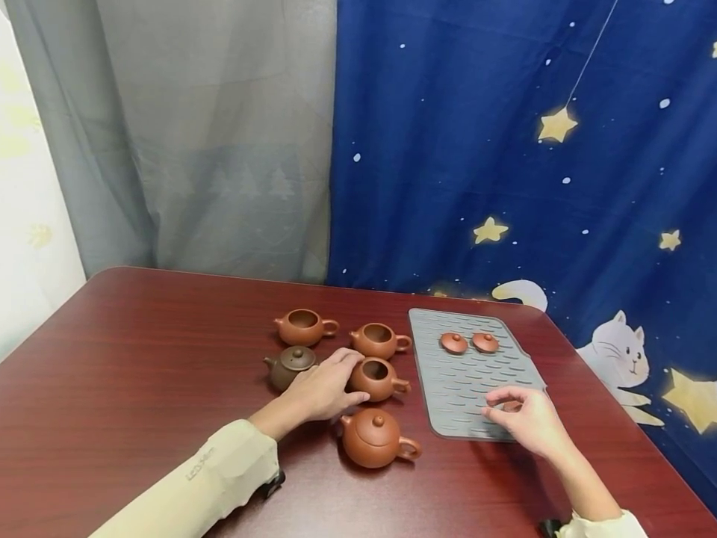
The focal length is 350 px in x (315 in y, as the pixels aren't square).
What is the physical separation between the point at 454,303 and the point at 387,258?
21.3 cm

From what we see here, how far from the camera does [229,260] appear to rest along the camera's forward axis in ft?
2.481

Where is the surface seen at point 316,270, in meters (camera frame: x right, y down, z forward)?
(-0.092, 0.004, 0.793)

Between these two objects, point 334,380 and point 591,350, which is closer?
point 334,380

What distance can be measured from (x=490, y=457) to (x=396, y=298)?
393mm

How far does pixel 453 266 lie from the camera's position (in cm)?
78.7

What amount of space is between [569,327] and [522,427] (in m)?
0.453

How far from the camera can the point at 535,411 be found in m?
0.439

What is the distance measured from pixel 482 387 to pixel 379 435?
0.248 meters

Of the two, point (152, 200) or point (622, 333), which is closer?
point (622, 333)

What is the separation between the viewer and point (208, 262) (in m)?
0.765

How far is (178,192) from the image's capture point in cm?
69.7

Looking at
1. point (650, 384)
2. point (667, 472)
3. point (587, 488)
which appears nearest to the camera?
point (587, 488)

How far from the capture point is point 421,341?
681 mm

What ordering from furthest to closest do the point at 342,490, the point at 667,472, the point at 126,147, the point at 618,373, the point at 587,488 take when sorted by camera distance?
the point at 126,147 → the point at 618,373 → the point at 667,472 → the point at 342,490 → the point at 587,488

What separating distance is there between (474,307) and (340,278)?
0.327 meters

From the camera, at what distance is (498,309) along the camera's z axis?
835 mm

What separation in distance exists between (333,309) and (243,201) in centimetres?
29.0

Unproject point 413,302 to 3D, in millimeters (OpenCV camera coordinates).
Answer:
(126, 84, 797)

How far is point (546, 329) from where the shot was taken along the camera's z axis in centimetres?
79.3

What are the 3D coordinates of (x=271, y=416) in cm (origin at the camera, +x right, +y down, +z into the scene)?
(-9.7, 18.5, 40.5)

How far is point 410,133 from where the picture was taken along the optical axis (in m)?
0.599

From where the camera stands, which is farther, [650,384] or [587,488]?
[650,384]
